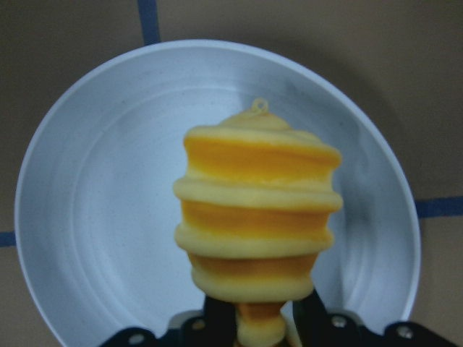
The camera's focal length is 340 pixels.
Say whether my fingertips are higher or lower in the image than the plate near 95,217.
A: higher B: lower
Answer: B
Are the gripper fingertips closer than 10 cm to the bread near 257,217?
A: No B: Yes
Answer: B
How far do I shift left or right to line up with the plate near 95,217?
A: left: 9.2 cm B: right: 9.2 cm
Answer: A
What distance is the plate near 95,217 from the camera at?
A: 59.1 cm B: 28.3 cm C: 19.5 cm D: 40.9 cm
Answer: C
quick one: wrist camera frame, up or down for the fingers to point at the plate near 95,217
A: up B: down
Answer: A
